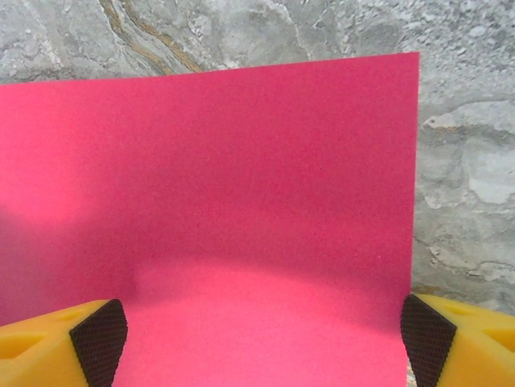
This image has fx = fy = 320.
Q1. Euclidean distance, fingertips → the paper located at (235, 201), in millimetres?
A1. 34 millimetres

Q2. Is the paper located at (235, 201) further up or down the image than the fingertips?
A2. up

